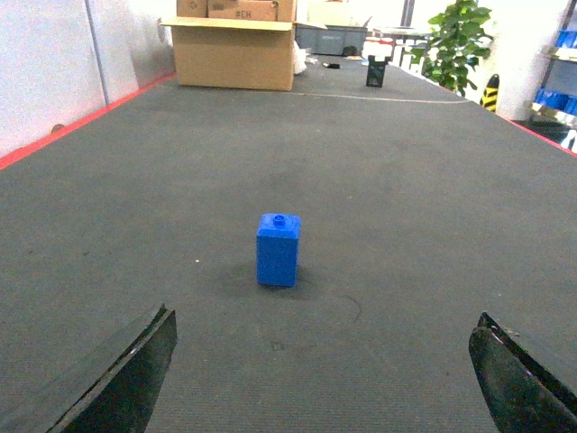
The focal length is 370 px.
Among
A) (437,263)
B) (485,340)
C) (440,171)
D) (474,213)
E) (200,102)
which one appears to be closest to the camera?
(485,340)

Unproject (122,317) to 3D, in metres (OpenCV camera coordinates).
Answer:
(-0.180, 0.096, 0.373)

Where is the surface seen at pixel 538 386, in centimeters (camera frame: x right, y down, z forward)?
(5.1, 3.4, 7.6)

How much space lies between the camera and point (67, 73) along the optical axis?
3.098 ft

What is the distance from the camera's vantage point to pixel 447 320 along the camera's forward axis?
0.388 metres

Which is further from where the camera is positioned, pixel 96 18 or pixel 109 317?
pixel 96 18

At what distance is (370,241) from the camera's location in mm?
517

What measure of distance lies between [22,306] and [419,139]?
913mm

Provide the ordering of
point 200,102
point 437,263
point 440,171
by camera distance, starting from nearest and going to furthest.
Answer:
point 437,263
point 440,171
point 200,102

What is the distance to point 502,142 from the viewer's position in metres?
0.991

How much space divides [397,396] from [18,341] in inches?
13.90

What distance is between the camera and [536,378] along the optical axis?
7.6cm

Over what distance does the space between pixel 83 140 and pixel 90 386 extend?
3.047 ft

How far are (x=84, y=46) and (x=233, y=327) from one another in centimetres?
102.8

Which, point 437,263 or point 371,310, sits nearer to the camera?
point 371,310

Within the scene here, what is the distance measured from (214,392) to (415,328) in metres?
0.208

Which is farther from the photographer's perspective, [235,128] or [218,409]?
[235,128]

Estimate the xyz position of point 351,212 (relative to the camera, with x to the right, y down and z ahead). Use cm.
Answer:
(8.8, -2.1, 59.4)

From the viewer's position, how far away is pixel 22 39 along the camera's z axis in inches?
31.18

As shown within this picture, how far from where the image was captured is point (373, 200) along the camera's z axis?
0.637 m

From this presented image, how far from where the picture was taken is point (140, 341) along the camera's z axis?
0.083 metres

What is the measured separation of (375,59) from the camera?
151.5 centimetres

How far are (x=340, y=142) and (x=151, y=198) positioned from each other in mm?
490
